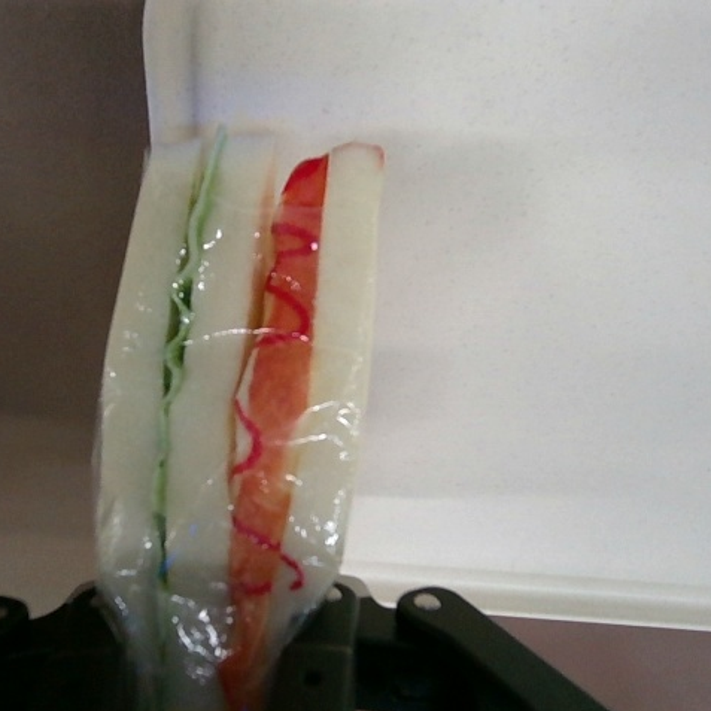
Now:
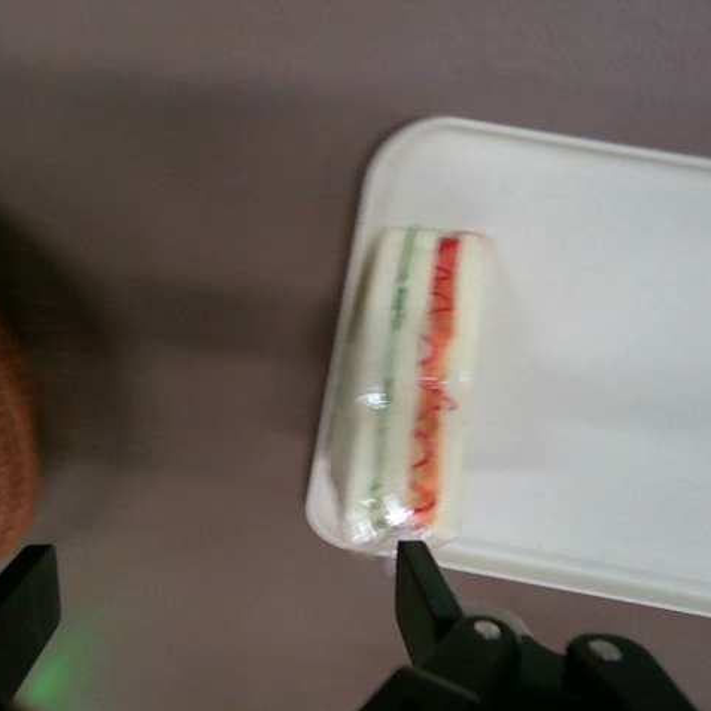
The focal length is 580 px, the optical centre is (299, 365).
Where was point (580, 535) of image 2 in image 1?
[564, 548]
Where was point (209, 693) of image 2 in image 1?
out of view
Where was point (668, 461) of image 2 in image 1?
[681, 445]
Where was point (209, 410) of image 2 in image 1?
[27, 436]
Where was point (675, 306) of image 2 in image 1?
[690, 218]
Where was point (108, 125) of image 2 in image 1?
out of view
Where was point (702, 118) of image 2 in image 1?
out of view
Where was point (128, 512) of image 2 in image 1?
out of view
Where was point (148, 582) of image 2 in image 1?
hidden
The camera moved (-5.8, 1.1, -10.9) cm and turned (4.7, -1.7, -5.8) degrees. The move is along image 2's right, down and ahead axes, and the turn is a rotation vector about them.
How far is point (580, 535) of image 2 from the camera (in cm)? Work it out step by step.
Match in image 1: (564, 548)
Lens distortion: small
Without the rotation = (564, 548) rotated by (-4.7, 1.7, 5.8) degrees = (571, 633)
Shift in y = 633 - 535 = 98 px
Pixels from centre = 633 - 365 = 268 px
Depth = (focal length * move down - pixels from centre * move ahead) / shift = (580 * 1.1 - 268 * (-10.9)) / 98 = (638 - (-2921.2)) / 98 = 3559.2 / 98 = 36.3 cm
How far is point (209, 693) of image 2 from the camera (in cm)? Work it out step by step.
Match in image 1: out of view, so can't triangulate
Estimated depth: about 50.4 cm
